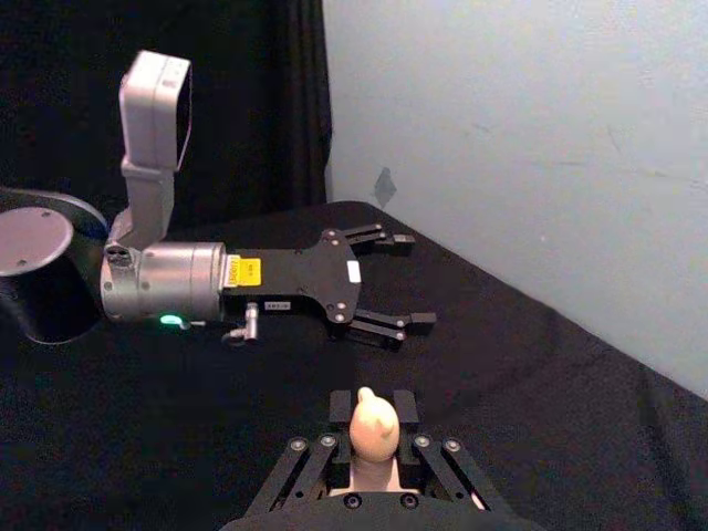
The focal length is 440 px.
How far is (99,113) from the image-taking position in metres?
0.733

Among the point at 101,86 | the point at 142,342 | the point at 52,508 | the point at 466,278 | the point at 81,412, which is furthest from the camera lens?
the point at 101,86

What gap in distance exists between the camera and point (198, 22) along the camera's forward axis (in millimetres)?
748

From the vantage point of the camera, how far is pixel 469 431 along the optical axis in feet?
1.154

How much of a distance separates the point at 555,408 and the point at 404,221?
1.408ft

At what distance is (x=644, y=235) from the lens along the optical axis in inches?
15.84

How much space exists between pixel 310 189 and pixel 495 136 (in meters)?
0.479

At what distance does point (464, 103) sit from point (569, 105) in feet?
0.498

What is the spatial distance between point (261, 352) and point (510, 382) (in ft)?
0.793

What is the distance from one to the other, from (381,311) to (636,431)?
26.6cm

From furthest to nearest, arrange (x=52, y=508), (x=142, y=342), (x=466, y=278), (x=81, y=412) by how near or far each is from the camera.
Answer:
(x=466, y=278) → (x=142, y=342) → (x=81, y=412) → (x=52, y=508)

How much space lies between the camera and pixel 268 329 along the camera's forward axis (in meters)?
0.475

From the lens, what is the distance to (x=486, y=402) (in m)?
0.380

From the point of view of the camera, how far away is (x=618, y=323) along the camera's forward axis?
445 millimetres

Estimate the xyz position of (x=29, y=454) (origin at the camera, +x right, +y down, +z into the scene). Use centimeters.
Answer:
(-23.8, 13.9, 31.9)

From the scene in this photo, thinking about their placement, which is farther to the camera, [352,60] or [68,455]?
[352,60]

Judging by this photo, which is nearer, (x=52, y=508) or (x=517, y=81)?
(x=52, y=508)

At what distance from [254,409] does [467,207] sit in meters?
0.392

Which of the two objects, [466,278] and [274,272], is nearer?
[274,272]

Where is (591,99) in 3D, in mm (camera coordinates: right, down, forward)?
(231, -161, 416)

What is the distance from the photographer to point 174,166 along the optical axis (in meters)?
0.213

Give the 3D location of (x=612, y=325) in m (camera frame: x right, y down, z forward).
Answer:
(0.273, 0.063, 0.452)

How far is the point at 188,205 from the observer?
0.861 metres
